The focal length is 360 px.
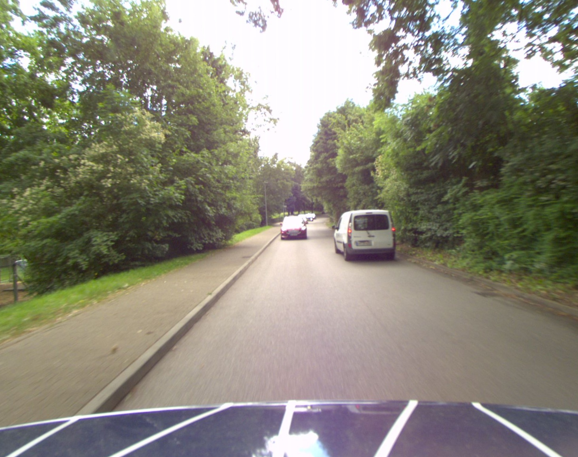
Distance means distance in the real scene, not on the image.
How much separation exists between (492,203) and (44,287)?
44.2 feet

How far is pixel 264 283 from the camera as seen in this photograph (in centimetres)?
947

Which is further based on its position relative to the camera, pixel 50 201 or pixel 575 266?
pixel 50 201

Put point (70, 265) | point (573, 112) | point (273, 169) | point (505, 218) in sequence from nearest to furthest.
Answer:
point (505, 218) → point (573, 112) → point (70, 265) → point (273, 169)

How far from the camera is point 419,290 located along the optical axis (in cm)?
787

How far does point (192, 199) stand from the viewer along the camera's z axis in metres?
12.9

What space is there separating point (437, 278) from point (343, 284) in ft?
8.20

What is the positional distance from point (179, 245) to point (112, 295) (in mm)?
8980

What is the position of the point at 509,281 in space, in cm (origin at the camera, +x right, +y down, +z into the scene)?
(454, 110, 737)

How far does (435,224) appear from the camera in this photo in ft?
38.7

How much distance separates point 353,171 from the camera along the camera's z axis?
76.0 feet

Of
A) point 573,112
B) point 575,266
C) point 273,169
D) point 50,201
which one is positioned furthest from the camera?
point 273,169

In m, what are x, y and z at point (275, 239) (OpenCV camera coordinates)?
(-0.99, 0.82, 25.99)

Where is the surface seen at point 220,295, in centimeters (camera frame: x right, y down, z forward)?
(-142, 139, 750)

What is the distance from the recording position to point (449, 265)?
33.3 ft

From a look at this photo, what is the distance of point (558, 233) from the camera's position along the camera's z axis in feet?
19.9

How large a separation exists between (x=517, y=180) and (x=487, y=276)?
2281mm

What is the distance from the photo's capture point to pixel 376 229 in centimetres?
1266

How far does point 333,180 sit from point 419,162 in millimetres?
19210

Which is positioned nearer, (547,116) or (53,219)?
(547,116)

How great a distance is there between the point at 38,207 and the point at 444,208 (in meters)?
11.5

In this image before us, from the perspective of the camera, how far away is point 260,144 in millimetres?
48199

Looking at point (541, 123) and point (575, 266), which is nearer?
point (575, 266)
